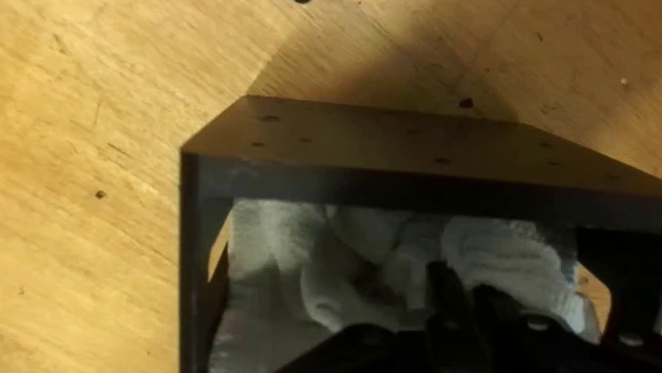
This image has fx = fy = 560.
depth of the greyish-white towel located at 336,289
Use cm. 18.3 cm
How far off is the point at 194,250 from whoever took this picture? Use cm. 13.9 cm
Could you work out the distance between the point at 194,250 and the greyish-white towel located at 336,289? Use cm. 5.9 cm
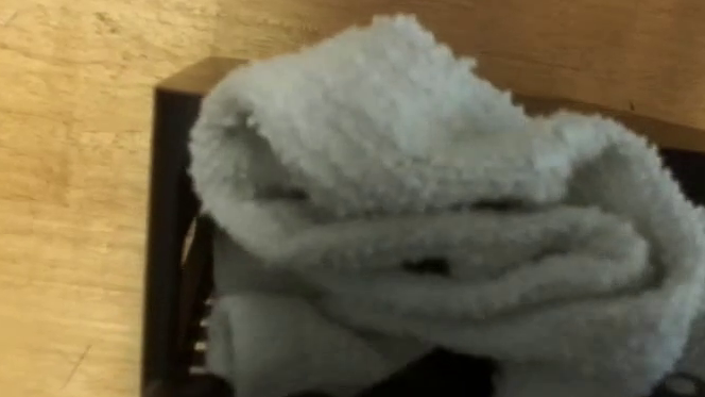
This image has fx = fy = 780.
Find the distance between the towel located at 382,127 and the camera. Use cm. 12.9 cm
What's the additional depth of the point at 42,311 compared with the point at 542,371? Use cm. 14.8 cm
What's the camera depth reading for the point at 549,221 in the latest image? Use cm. 12.6 cm
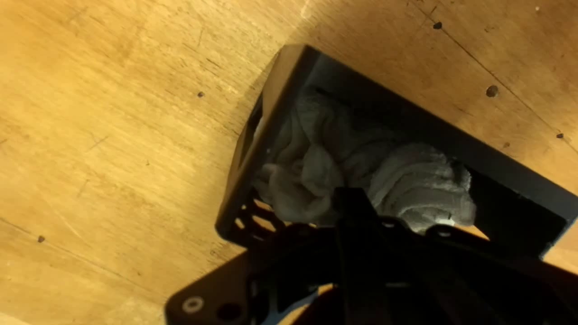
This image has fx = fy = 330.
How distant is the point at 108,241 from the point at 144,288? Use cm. 5.1 cm
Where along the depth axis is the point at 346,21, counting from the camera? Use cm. 23.5 cm
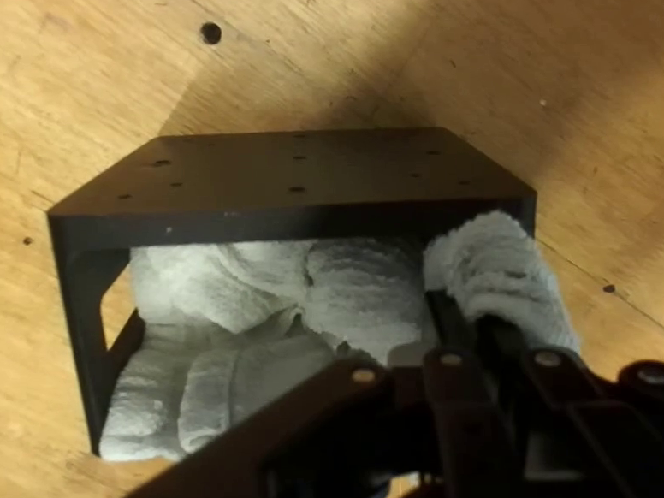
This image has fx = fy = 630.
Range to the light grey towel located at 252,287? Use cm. 22.0 cm
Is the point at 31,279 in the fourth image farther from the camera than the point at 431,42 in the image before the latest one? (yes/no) Yes
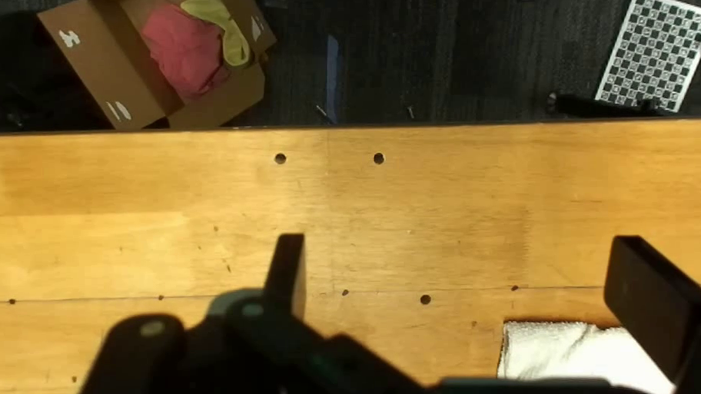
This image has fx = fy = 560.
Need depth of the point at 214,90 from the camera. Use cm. 117.6 cm
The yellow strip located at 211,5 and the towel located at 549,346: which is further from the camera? The yellow strip
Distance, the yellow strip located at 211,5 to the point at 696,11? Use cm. 104.8 cm
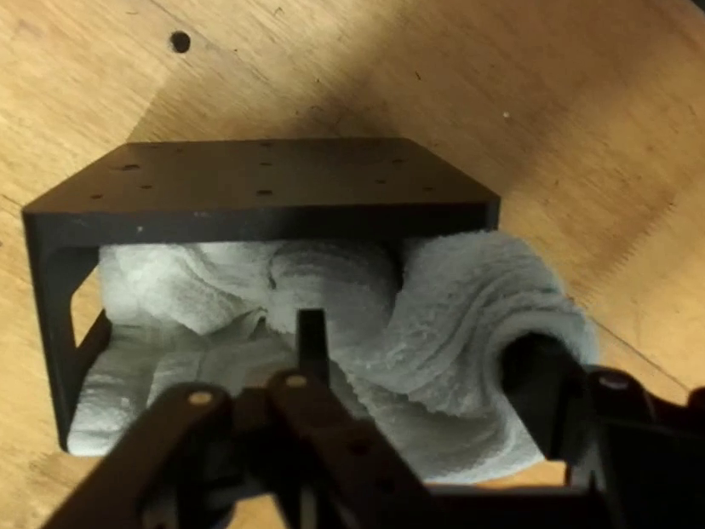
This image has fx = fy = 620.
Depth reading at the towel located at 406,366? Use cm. 17.6 cm
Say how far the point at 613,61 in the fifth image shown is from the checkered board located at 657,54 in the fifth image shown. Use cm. 9.7 cm
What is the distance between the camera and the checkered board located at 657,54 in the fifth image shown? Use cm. 125.6 cm
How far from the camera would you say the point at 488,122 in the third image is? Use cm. 26.8 cm
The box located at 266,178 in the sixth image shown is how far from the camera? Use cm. 20.7 cm
